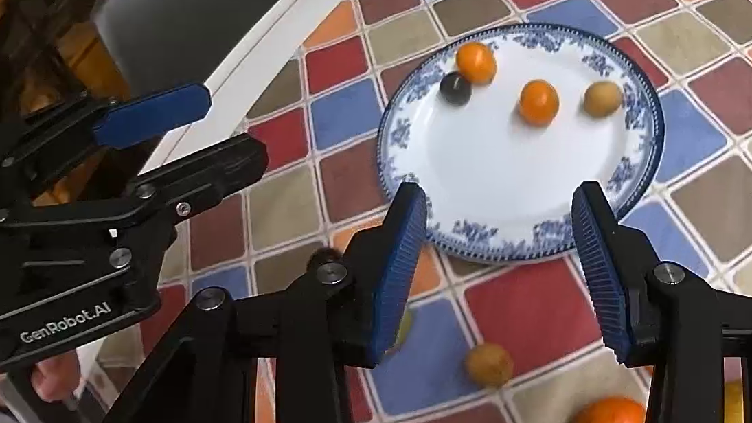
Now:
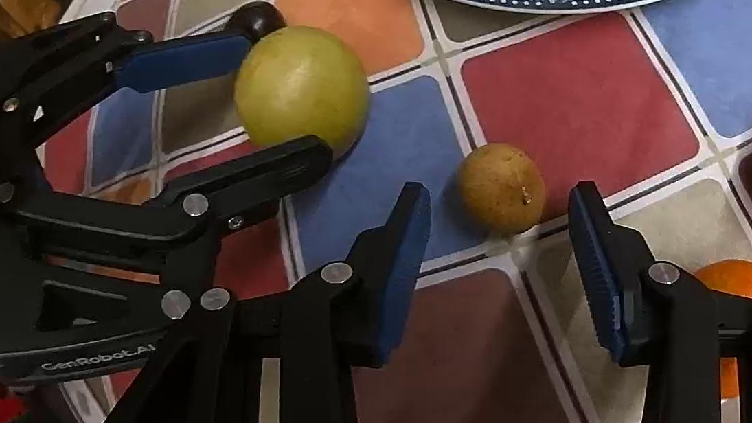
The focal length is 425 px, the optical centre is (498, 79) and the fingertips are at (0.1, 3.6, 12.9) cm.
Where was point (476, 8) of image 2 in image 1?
[469, 262]
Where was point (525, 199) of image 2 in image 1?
[501, 373]
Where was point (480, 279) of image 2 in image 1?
[481, 408]
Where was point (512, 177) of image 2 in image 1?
[496, 362]
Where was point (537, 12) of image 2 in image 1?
[506, 264]
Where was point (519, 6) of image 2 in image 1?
[495, 260]
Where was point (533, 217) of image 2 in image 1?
[508, 377]
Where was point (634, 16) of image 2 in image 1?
[569, 257]
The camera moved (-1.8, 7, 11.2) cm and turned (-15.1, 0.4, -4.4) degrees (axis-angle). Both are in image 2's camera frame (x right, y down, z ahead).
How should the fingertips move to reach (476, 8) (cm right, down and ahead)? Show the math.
Match in image 1: (469, 262)
Lens distortion: too large to triangulate
Depth ≈ 17.4 cm
Right of the camera = (x − centre x) × depth ÷ focal length = (476 − 498) × 17.4 ÷ 425 = -0.9 cm
Down from the camera = (y − centre y) × depth ÷ focal length = (8 − 79) × 17.4 ÷ 425 = -2.9 cm
From the fingertips = (right, down, depth) − fingertips = (-0.9, -2.9, 17.4) − (0.1, 3.6, 12.9) = (-1.0, -6.5, 4.5) cm
Between the fingers? no
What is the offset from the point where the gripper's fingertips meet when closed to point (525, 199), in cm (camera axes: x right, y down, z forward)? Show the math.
Match in image 1: (501, 373)
Lens distortion: too large to triangulate
Depth ≈ 11.5 cm
Right of the camera = (x − centre x) × depth ÷ focal length = (525 − 498) × 11.5 ÷ 425 = 0.7 cm
Down from the camera = (y − centre y) × depth ÷ focal length = (199 − 79) × 11.5 ÷ 425 = 3.2 cm
From the fingertips = (right, down, depth) − fingertips = (0.7, 3.2, 11.5) − (0.1, 3.6, 12.9) = (0.6, -0.4, -1.4) cm
Between the fingers? yes
